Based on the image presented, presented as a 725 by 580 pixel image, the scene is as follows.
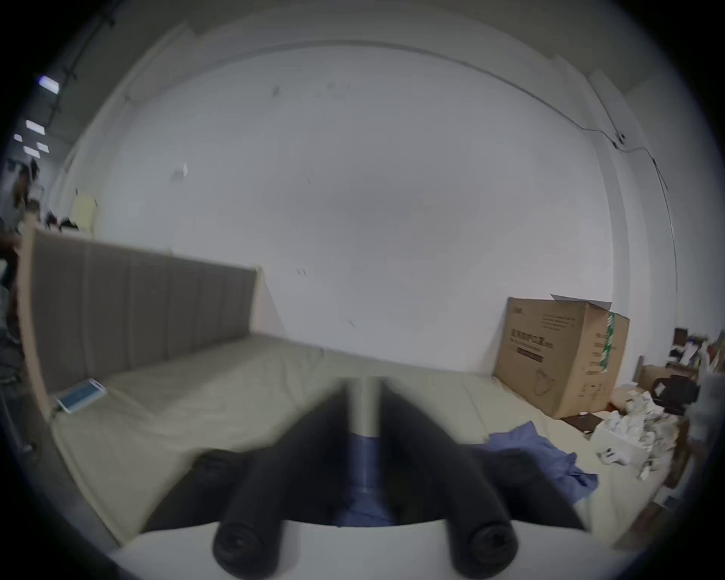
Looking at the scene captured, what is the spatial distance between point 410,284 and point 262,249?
90.0cm

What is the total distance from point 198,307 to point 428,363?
118.4cm

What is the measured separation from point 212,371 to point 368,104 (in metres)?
1.809

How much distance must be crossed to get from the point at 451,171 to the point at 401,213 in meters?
0.455

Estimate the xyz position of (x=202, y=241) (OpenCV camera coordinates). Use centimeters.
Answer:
(-112.5, -34.6, 121.6)

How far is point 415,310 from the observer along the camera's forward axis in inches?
45.89

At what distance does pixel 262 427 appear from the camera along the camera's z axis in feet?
1.335

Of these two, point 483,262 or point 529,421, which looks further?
point 483,262

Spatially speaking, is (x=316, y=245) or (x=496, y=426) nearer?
(x=496, y=426)

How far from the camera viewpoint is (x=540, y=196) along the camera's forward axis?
1.104 metres

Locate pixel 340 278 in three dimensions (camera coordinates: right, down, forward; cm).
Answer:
(-12.2, -7.2, 118.2)

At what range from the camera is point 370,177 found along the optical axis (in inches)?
45.98

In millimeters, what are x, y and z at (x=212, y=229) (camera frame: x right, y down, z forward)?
(-1041, -427, 1213)

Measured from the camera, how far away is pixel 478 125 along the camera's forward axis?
1.123 m

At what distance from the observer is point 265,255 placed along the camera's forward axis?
1198mm

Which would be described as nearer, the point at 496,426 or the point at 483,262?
the point at 496,426

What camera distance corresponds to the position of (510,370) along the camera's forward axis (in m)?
0.970

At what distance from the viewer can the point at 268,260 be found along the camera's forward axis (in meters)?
1.198

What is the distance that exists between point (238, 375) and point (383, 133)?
153.3 cm

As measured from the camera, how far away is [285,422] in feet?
1.487

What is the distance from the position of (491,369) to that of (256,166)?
6.729ft
